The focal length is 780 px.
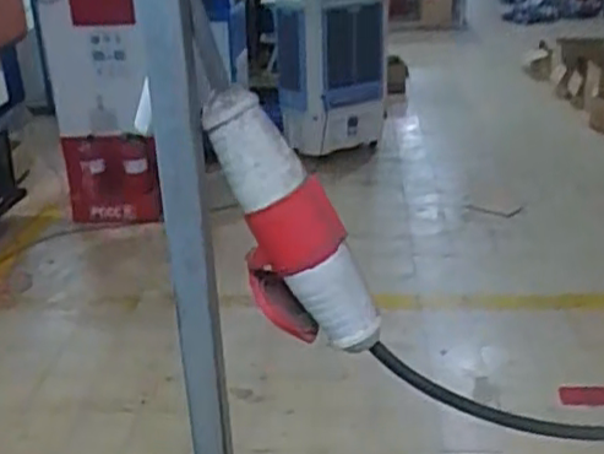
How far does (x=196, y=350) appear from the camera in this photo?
0.69 meters

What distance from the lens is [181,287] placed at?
2.206ft

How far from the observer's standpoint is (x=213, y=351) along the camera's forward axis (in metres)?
0.69

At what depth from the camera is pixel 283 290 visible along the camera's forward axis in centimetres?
65.3

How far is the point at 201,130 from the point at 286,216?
9.9 centimetres

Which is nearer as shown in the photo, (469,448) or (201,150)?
(201,150)

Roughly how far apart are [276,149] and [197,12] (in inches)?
4.64

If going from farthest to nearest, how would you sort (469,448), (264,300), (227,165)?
(469,448) → (264,300) → (227,165)

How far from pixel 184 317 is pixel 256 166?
0.17 m

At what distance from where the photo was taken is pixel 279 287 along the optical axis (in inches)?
25.74

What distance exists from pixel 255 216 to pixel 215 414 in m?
0.20

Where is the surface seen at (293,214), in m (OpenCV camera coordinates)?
(-0.007, -0.010, 0.613)

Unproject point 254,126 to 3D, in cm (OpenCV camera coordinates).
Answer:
(-3.7, -7.8, 61.4)

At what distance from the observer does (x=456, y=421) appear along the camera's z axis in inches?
103.15

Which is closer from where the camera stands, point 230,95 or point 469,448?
point 230,95

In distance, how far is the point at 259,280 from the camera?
0.66 m

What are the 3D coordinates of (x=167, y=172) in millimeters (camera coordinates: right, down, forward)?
(-108, -44, 632)

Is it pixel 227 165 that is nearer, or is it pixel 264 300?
pixel 227 165

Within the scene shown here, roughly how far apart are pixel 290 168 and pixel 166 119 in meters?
0.11

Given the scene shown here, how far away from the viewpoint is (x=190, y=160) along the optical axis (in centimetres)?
66.0

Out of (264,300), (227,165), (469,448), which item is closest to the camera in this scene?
(227,165)

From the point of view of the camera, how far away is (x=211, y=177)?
0.66 m

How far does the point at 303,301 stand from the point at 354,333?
1.95 inches
